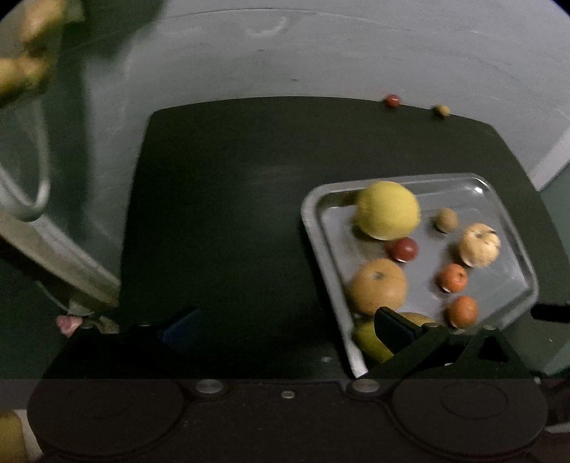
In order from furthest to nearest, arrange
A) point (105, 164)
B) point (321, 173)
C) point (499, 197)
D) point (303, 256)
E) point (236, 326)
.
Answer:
point (105, 164) > point (499, 197) > point (321, 173) > point (303, 256) > point (236, 326)

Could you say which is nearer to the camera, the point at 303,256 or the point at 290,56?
the point at 303,256

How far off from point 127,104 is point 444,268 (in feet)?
1.440

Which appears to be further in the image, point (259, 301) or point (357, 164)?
point (357, 164)

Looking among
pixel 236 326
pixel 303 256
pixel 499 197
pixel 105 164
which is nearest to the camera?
pixel 236 326

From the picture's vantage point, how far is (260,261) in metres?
0.217

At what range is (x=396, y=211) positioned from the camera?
19.8 cm

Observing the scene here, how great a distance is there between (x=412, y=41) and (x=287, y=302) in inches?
14.95

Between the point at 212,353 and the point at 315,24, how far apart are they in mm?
364

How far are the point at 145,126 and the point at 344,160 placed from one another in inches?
11.20

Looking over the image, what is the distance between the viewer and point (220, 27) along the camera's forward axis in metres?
0.225

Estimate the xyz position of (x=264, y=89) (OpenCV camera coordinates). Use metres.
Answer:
(-0.036, -0.209, 0.320)

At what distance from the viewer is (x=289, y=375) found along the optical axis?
17.8cm

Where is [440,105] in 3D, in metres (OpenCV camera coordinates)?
(0.263, -0.239, 0.364)

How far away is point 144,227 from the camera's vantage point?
0.710 ft

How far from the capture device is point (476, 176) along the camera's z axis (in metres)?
0.290

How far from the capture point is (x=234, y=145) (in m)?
0.275

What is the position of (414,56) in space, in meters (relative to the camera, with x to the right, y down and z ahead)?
(0.184, -0.275, 0.289)

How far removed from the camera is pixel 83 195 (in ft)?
1.288

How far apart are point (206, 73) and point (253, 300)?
11.11 inches

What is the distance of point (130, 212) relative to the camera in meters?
0.222

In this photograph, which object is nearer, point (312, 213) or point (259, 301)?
point (259, 301)

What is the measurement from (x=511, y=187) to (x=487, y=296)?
242 millimetres
